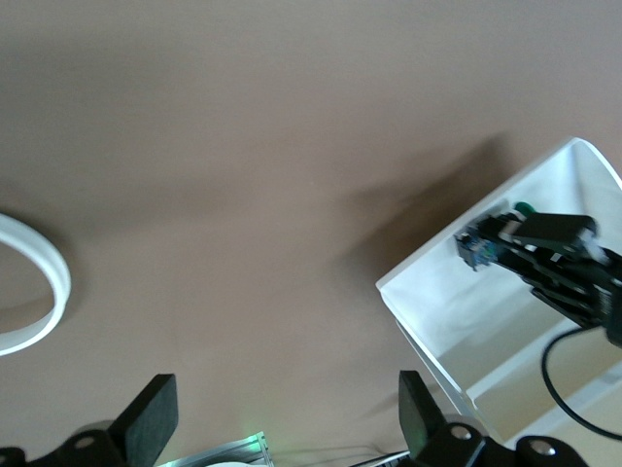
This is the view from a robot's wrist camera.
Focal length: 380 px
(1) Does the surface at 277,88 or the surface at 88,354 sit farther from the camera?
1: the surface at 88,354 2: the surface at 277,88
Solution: 1
